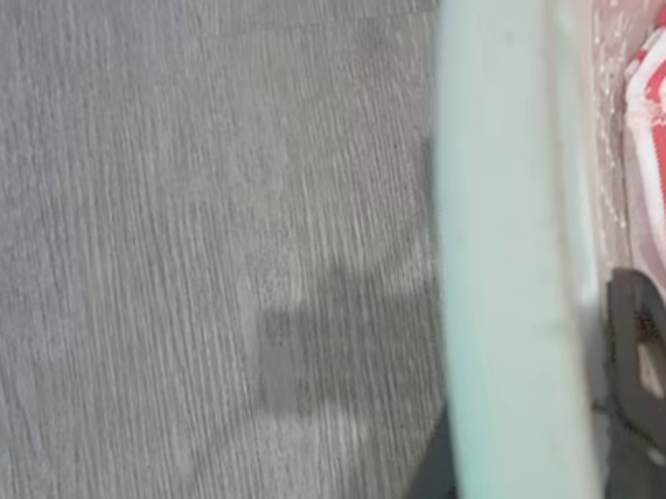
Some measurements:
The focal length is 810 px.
- If you stretched a string from point column 167, row 218 straight to point column 42, row 345, how long would it be (meters)? Round it.
- 0.08 m
- Judging from the image, how far is point column 335, row 152 from point column 46, row 96 (meters)? Round it.
- 0.13 m
- what is distance of point column 42, row 345 to the camera
[meters] Round it.
- 0.41 m
- Give me the range from the camera to point column 46, row 96. [meters] Round it.
- 0.40 m
- Is point column 379, row 419 in excess of 0.18 m from the lens? Return a boolean.
- true
- Calculate the distance from point column 379, row 419 to point column 134, row 73. [meters] Round it.
- 0.19 m
